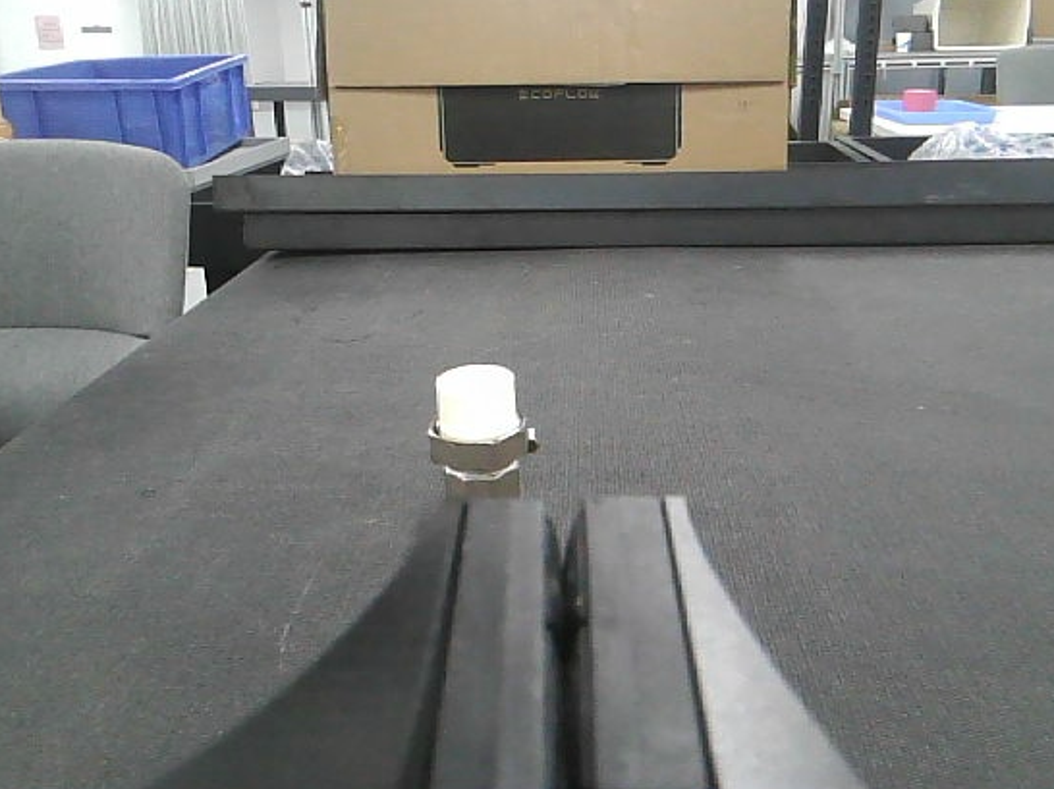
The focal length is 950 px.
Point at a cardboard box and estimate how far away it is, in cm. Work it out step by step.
Pixel: (558, 56)
Opposite edges: (326, 64), (793, 57)
Apparent span = √((793 - 326)² + (64 - 57)²) = 467 px
Real span ≈ 44.3 cm
Depth = focal length · real span / apparent span = 950 · 44.3 / 467 = 90.1 cm
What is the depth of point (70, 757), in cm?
31.3
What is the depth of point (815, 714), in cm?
32.4
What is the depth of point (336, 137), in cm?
94.7
